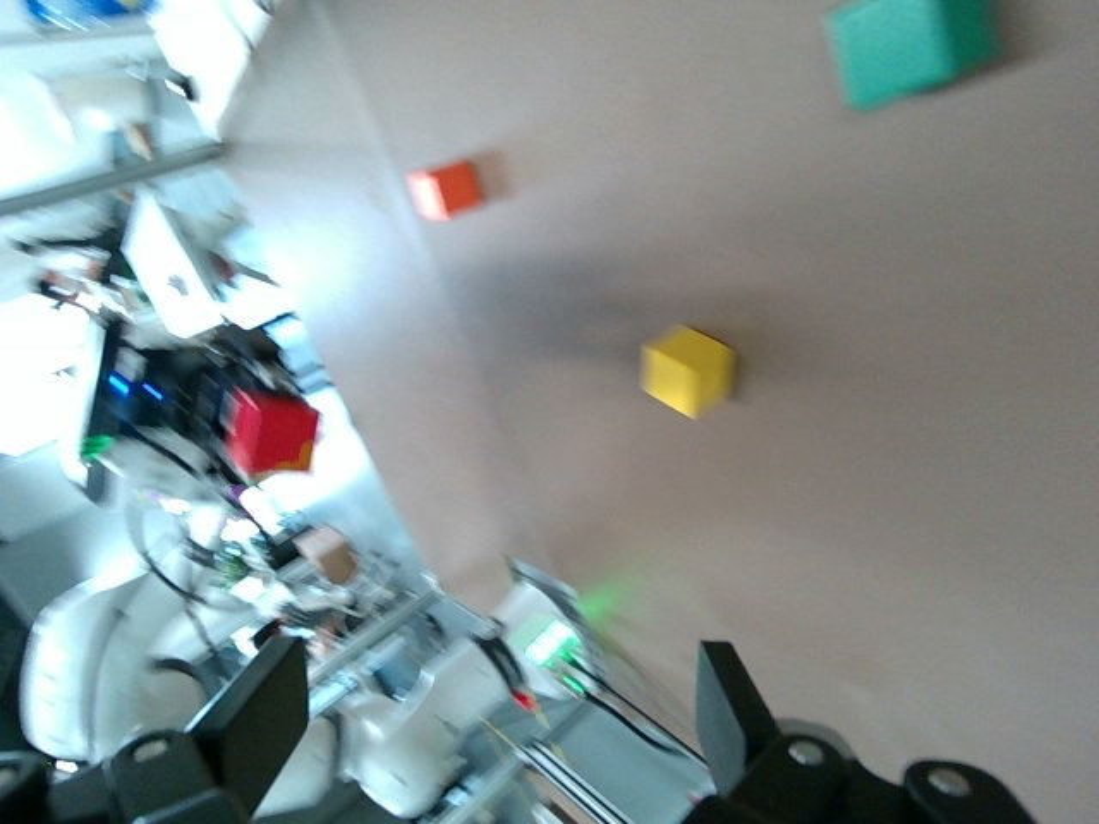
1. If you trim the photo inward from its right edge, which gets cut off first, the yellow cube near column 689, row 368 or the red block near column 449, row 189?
the yellow cube
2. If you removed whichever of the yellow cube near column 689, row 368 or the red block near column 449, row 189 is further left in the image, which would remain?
the yellow cube
